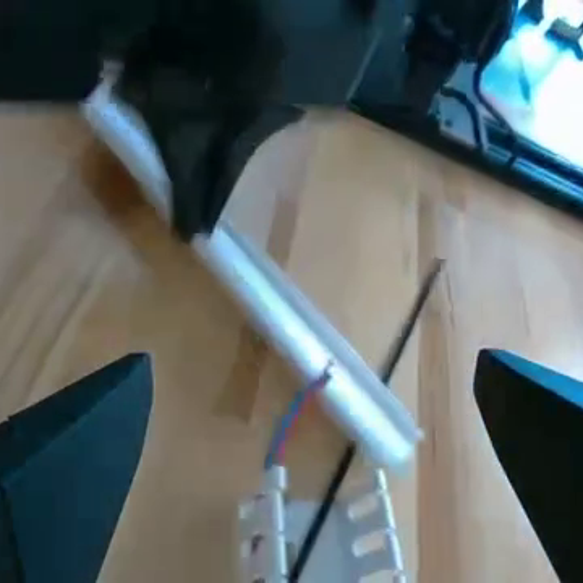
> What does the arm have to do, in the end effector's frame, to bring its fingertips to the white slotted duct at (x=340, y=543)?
right 1.6 centimeters, down 12.8 centimeters, forward 8.2 centimeters
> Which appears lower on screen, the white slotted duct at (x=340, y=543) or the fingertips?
the white slotted duct at (x=340, y=543)
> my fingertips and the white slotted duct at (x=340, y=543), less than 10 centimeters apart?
no
